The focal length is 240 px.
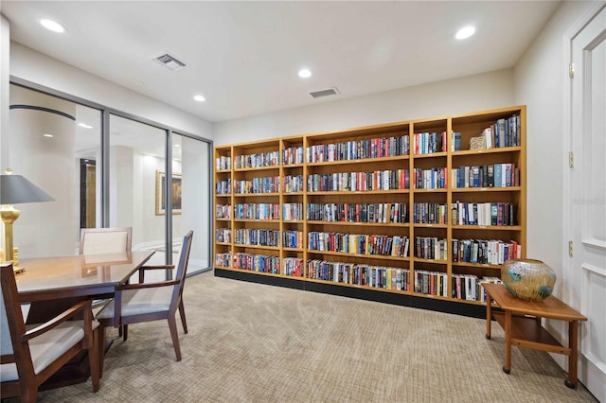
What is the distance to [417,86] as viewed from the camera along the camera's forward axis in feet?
10.2

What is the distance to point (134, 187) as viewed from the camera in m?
3.59

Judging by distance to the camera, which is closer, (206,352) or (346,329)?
(206,352)

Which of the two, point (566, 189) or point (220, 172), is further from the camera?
point (220, 172)

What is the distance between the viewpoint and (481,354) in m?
2.00

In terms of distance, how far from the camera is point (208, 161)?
4.55 meters

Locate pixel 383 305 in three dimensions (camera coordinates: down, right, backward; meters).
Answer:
(1.29, 0.99, -3.01)

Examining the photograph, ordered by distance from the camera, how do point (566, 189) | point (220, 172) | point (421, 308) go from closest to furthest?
point (566, 189), point (421, 308), point (220, 172)

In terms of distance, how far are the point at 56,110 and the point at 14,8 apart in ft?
3.42

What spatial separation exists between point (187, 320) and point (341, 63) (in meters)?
3.22

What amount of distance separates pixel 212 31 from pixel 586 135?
2.95 meters

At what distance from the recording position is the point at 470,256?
2.66 m

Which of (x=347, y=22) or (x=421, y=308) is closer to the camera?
(x=347, y=22)

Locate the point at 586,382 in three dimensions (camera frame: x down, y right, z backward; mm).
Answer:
(1193, 1866, -1595)

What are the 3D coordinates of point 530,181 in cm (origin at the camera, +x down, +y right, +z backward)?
(-20, 220, -234)

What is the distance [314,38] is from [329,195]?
2.00 meters

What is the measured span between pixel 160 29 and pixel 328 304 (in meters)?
3.33

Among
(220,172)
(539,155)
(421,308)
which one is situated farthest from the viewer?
(220,172)

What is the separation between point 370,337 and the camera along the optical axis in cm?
229

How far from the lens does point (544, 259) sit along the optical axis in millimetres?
2105

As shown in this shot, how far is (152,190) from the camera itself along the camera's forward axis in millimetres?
3805

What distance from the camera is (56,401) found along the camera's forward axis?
60.2 inches

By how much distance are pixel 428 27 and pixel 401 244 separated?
2.22 meters
